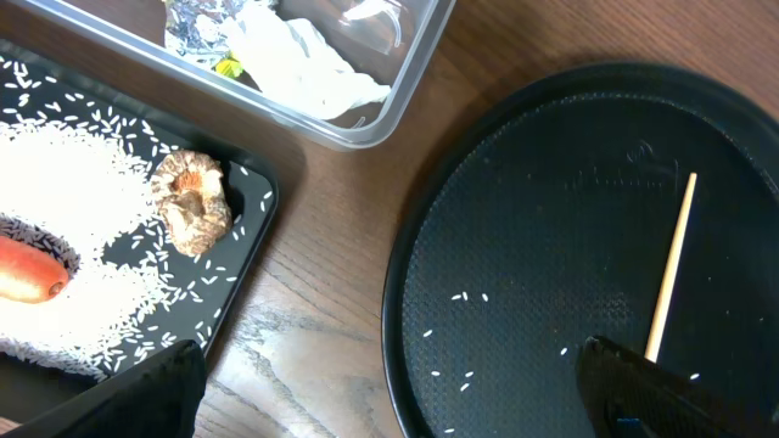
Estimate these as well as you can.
Q1. What is the forward (approach-axis) distance from the jaw tips to the biscuit located at (x=192, y=208)? A rough figure will do.
A1. 15 cm

Q2. Exercise: find the lateral displacement from the fingertips to the biscuit located at (x=192, y=208). A rough figure will do.
A2. Left: 12 cm

